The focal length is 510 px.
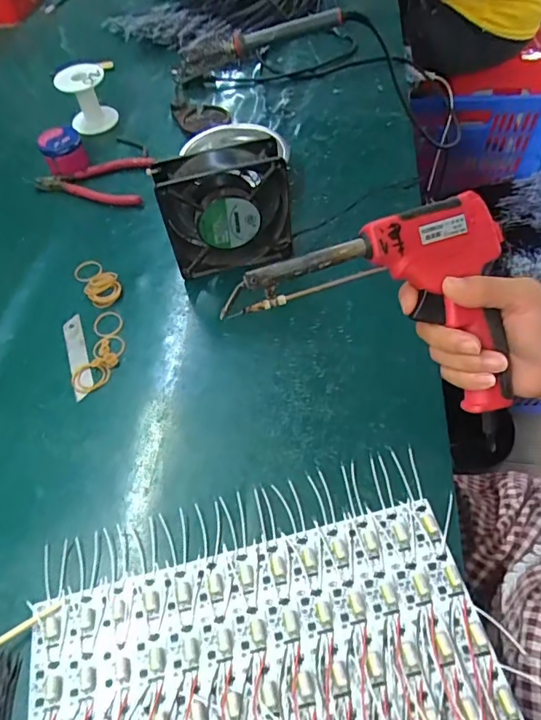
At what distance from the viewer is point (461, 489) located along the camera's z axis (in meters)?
0.500

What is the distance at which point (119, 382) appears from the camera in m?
0.462

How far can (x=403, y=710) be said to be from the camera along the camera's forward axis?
0.308m

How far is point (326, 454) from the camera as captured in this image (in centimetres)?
40.8

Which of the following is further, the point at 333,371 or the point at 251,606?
the point at 333,371

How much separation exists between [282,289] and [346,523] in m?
0.177

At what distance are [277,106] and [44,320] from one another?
1.451 ft

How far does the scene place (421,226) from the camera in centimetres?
33.2

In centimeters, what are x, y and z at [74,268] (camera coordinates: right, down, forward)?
(-21.4, -10.0, 54.7)

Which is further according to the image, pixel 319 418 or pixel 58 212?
pixel 58 212

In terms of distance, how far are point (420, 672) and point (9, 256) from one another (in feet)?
1.785

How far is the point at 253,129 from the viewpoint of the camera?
60.7cm

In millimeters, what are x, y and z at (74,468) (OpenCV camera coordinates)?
(-161, 89, 416)

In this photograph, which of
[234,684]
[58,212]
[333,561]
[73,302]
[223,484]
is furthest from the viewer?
[58,212]

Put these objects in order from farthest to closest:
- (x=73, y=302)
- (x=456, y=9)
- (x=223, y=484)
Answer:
(x=456, y=9)
(x=73, y=302)
(x=223, y=484)

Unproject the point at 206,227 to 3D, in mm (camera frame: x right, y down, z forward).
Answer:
(-61, -128, 480)

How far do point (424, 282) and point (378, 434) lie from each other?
0.441 ft

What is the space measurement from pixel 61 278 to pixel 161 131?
0.936ft

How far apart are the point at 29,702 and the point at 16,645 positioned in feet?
0.121

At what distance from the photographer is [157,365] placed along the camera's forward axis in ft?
1.542

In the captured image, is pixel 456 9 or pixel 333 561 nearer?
pixel 333 561

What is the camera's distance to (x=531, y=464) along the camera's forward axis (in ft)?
3.604

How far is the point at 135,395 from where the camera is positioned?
453 mm
